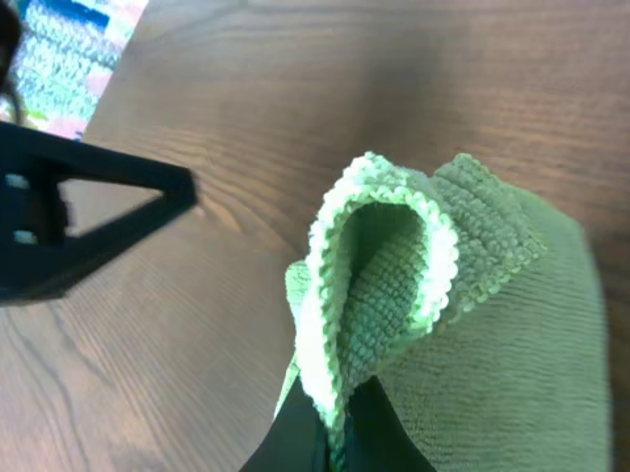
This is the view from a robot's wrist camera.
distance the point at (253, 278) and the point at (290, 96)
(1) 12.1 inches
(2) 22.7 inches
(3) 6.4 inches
(3) 6.4 inches
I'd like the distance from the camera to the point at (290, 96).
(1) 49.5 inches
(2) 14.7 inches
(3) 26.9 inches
(2) 14.7 inches
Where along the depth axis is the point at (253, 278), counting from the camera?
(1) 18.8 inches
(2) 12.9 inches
(2) 12.9 inches
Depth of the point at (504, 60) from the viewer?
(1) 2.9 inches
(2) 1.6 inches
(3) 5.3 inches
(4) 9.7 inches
(4) 9.7 inches
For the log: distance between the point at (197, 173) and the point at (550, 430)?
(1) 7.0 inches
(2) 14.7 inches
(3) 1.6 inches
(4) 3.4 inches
(2) 14.7 inches
